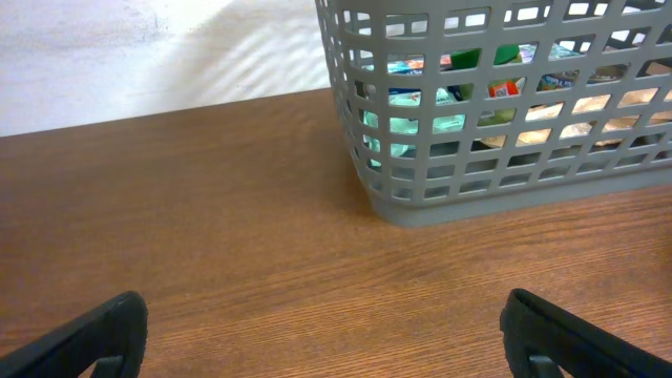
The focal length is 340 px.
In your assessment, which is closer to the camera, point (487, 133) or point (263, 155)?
point (487, 133)

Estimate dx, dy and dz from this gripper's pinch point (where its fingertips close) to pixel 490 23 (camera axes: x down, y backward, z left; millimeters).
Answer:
(-130, -100, -89)

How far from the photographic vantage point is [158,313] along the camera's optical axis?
0.275 metres

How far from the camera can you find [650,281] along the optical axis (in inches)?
10.49

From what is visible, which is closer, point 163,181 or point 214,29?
point 163,181

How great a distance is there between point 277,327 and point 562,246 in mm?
255

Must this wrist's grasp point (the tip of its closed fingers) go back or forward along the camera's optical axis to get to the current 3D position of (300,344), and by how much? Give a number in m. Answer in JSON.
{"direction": "forward", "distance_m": 0.152}

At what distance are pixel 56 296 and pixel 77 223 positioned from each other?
102 mm

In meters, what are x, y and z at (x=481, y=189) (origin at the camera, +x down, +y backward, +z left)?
(0.000, -0.305, -0.129)

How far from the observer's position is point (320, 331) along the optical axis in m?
0.254

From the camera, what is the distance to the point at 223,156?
45.2 centimetres

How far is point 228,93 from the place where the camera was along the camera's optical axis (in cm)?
58.8

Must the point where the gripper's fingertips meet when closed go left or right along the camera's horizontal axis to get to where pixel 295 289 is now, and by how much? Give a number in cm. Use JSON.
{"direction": "left", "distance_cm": 3.4}

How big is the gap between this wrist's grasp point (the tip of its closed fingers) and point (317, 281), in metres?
0.199

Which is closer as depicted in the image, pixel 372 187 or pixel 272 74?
pixel 372 187

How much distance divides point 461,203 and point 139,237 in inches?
12.63

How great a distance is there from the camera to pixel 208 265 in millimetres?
310

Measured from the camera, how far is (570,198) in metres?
0.343

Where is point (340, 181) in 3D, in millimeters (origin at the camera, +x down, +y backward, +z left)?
(-10, -394, -4)

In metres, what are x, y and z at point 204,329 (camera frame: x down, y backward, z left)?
(0.107, -0.261, 0.103)

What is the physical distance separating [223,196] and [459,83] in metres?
0.278

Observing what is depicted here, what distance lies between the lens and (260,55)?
55.9cm

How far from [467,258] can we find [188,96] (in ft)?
1.677

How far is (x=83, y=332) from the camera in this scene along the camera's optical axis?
0.224ft

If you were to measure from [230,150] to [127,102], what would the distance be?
0.246m

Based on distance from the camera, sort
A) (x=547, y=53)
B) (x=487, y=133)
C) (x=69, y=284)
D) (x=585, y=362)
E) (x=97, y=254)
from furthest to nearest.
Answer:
(x=97, y=254) → (x=69, y=284) → (x=487, y=133) → (x=547, y=53) → (x=585, y=362)

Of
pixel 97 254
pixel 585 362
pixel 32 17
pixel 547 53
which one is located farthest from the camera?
pixel 32 17
